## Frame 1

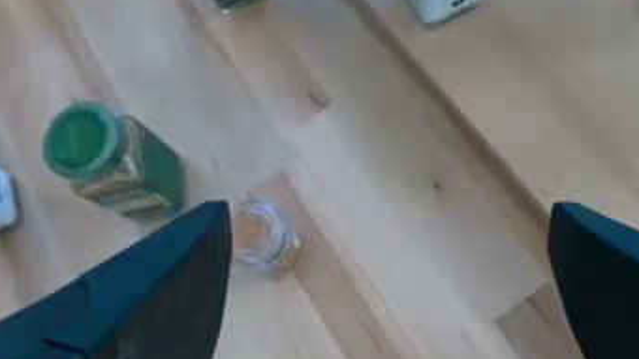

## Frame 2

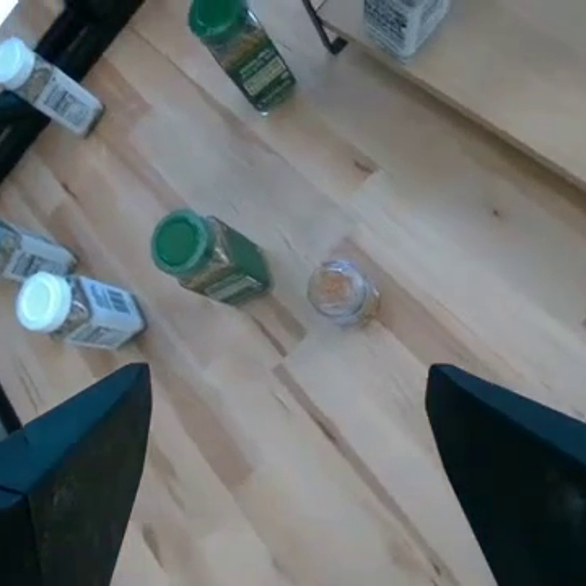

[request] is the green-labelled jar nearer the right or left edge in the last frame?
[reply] Left
